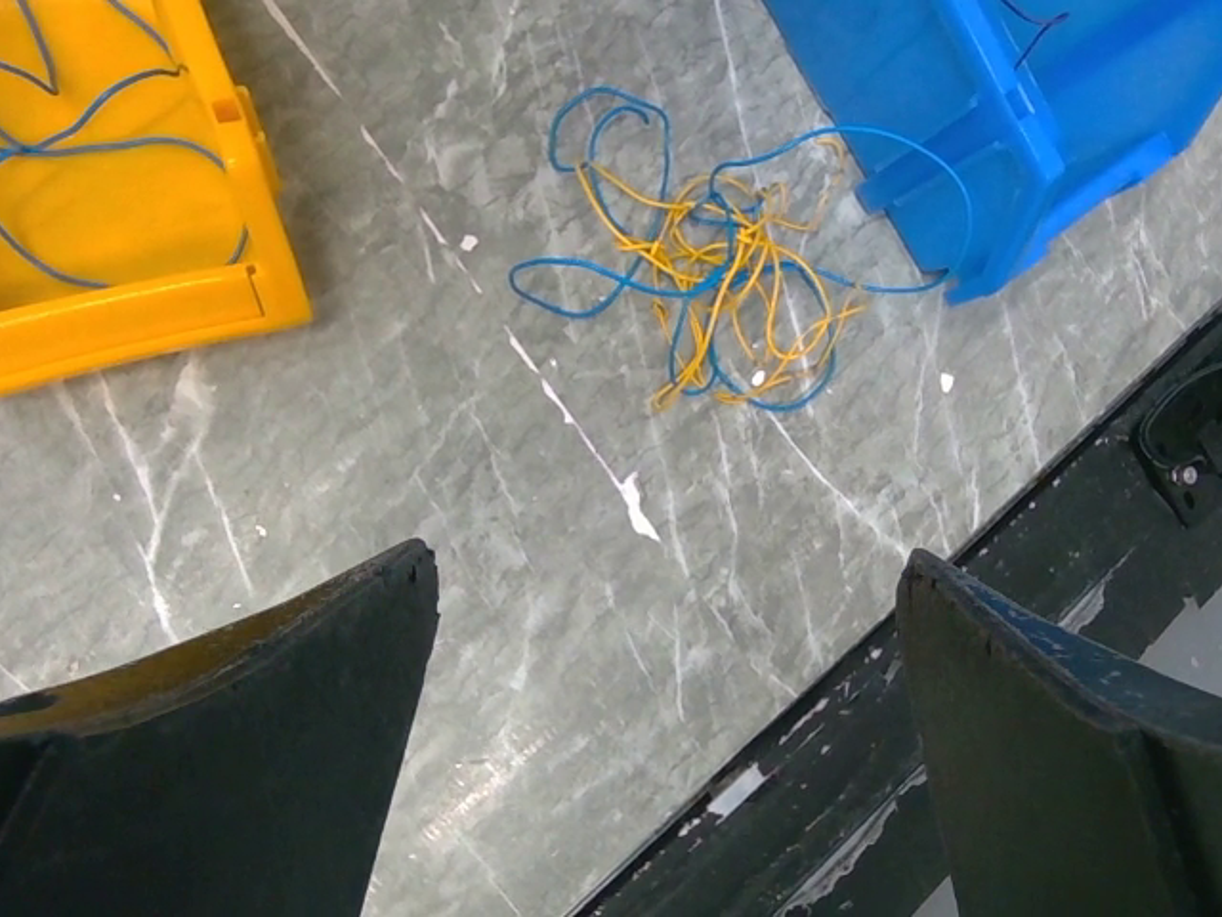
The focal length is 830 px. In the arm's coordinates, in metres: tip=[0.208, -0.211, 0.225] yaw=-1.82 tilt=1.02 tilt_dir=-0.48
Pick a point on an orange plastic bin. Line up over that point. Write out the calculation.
Orange plastic bin: pixel (132, 218)
Going straight down, the gripper lands at: (507, 545)
Error right in the image: about -0.143 m
Error up in the image: about 0.119 m
Image right, in the arm's axes = (cos(yaw), sin(yaw)) = (cos(-1.82), sin(-1.82)) = (-0.247, -0.969)
Image up, in the arm's axes = (-sin(yaw), cos(yaw)) = (0.969, -0.247)
Move = error right * image right + error up * image up = -0.143 * (-0.247, -0.969) + 0.119 * (0.969, -0.247) = (0.151, 0.109) m
Target = tip + move = (0.208, -0.211) + (0.151, 0.109) = (0.359, -0.102) m
Distance to move = sqrt(0.151^2 + 0.109^2) = 0.186 m
Lined up to begin with (within 0.02 m)? 0.186 >= 0.02, so no
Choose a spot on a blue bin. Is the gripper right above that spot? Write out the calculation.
Blue bin: pixel (1127, 100)
Going straight down, the gripper lands at: (507, 545)
Error right in the image: about 0.293 m
Error up in the image: about 0.228 m
Image right, in the arm's axes = (cos(yaw), sin(yaw)) = (cos(-1.82), sin(-1.82)) = (-0.247, -0.969)
Image up, in the arm's axes = (-sin(yaw), cos(yaw)) = (0.969, -0.247)
Move = error right * image right + error up * image up = 0.293 * (-0.247, -0.969) + 0.228 * (0.969, -0.247) = (0.149, -0.340) m
Target = tip + move = (0.208, -0.211) + (0.149, -0.340) = (0.357, -0.551) m
Distance to move = sqrt(0.149^2 + (-0.340)^2) = 0.371 m
Lined up (within 0.02 m)? 0.371 >= 0.02, so no
